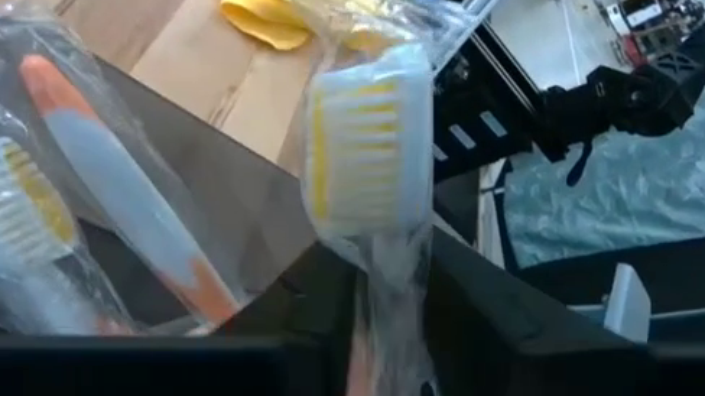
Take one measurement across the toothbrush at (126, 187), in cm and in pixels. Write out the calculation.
Physical span: about 1.1 cm
Edge pixels: (103, 206), (144, 174)
Span in the image = sqrt((144 - 103)^2 + (206 - 174)^2) = 52 px
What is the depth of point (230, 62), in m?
0.268
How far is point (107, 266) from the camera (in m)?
0.109
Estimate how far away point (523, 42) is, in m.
3.765
